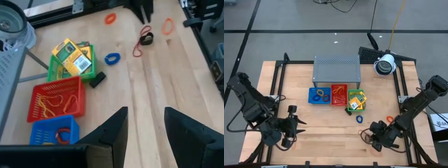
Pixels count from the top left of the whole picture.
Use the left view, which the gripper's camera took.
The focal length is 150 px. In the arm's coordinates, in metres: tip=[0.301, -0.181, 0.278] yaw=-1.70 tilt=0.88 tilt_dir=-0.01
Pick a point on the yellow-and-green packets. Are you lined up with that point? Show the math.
Yellow-and-green packets: at (73, 55)
Where the gripper would land, going straight down: (154, 153)
Error right in the image ≈ -0.224 m
Error up in the image ≈ 0.267 m
Image right, in the arm's axes = (cos(yaw), sin(yaw)) = (cos(-1.70), sin(-1.70)) = (-0.129, -0.992)
Image up, in the arm's axes = (-sin(yaw), cos(yaw)) = (0.992, -0.129)
Move = error right × image right + error up × image up = -0.224 × (-0.129, -0.992) + 0.267 × (0.992, -0.129) = (0.294, 0.188) m
Target = tip + move = (0.301, -0.181) + (0.294, 0.188) = (0.595, 0.007) m
Distance to move = √(0.294² + 0.188²) = 0.349 m
Lined up (within 0.02 m)? 0.349 ≥ 0.02, so no
